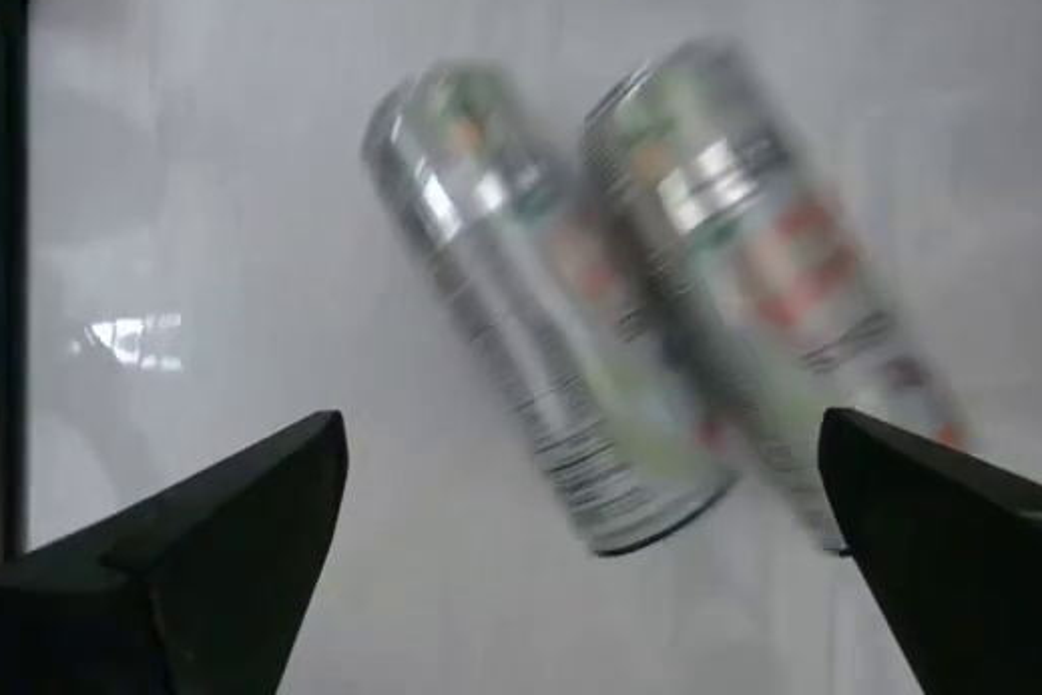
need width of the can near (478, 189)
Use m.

0.053 meters.

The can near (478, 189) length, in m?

0.157 meters.

